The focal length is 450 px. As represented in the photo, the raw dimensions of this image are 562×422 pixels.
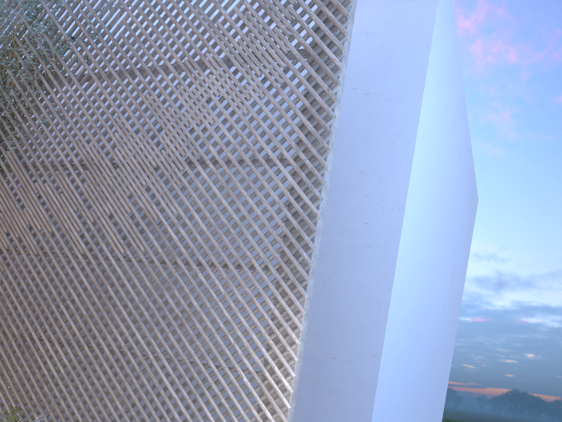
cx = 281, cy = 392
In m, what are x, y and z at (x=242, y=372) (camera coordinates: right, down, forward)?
(-0.28, -0.15, 3.30)

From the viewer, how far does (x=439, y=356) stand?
687cm

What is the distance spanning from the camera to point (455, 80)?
16.0ft

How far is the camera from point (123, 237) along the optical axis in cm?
375

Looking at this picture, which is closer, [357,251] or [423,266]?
[357,251]

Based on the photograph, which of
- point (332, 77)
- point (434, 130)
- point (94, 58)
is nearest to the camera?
point (332, 77)

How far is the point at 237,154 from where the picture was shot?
464 centimetres

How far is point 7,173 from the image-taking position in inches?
163

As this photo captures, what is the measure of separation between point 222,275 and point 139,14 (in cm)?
238

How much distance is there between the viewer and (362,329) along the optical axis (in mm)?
3984

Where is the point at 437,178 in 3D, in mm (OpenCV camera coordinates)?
(1677, -2286, 4832)

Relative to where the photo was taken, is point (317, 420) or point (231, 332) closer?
point (231, 332)

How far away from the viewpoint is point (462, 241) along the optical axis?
7.25 metres

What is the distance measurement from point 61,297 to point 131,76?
290 centimetres

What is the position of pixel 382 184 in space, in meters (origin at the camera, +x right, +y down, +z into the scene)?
(0.89, -1.82, 3.95)

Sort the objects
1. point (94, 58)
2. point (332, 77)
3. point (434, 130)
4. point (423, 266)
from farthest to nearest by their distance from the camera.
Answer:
1. point (423, 266)
2. point (434, 130)
3. point (94, 58)
4. point (332, 77)

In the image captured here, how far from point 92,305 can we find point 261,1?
8.55ft

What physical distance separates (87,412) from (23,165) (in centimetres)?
241

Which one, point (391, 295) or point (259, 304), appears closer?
point (259, 304)

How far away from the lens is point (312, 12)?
10.3ft

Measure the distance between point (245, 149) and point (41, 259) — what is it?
2.05m

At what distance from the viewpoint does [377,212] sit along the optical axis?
13.0 feet

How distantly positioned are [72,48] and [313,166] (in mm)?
2591
